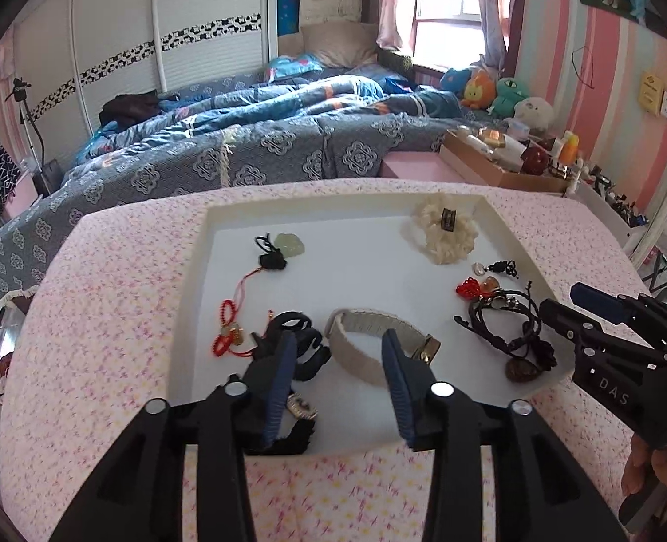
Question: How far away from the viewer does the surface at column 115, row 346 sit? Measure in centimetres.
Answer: 19.0

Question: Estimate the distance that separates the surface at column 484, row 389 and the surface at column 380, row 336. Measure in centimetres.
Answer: 9.8

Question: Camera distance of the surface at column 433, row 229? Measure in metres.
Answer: 0.280

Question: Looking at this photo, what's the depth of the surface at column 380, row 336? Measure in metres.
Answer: 0.209

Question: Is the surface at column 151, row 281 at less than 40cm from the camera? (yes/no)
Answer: Yes.

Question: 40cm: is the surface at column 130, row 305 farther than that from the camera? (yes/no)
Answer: No.

